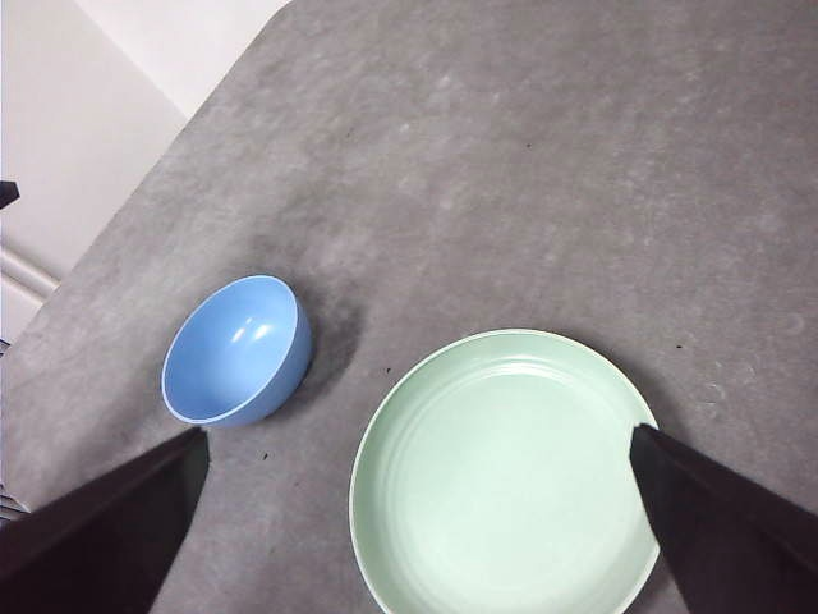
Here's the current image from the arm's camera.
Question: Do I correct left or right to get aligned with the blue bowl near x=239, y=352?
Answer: Left.

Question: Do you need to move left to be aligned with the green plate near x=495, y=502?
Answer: No.

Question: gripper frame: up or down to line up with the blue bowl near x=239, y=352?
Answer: Down.

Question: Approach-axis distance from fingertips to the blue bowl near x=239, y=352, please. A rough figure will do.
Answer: 38 centimetres.

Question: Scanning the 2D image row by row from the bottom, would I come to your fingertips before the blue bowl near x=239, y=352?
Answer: Yes.

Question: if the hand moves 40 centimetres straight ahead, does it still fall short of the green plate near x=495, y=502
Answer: No.

